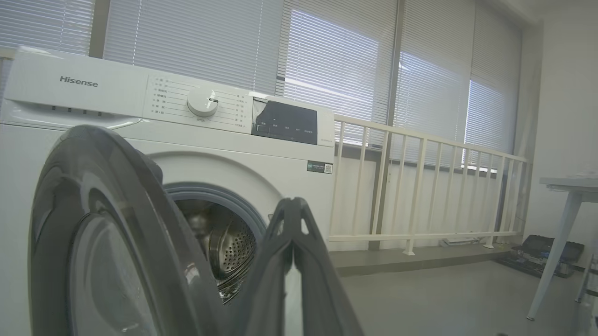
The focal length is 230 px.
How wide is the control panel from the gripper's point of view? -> Roughly 8.4 cm.
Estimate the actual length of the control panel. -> Roughly 36.7 cm.
